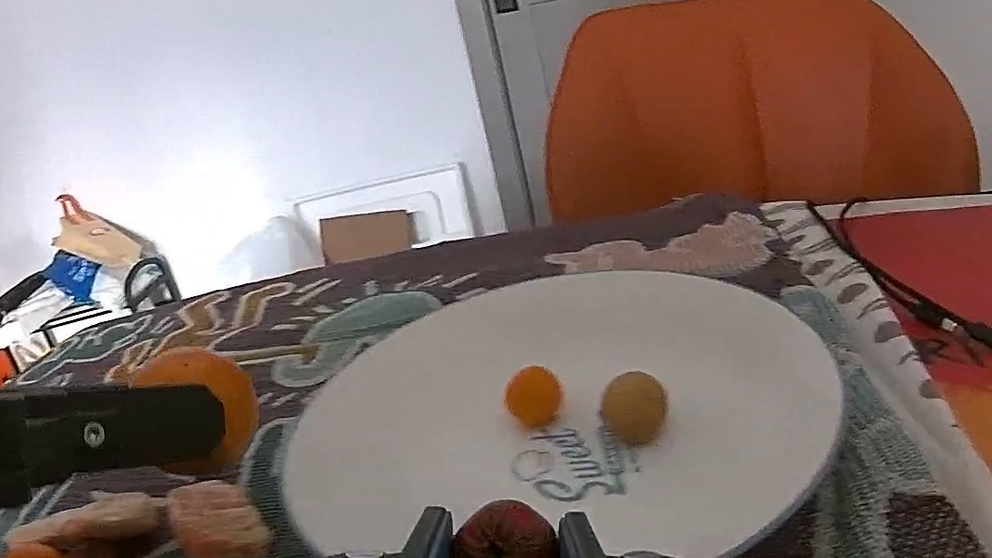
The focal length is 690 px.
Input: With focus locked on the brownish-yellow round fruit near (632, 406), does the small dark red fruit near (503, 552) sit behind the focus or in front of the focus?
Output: in front of the focus
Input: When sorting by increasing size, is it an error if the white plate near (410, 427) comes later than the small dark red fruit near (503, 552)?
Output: no
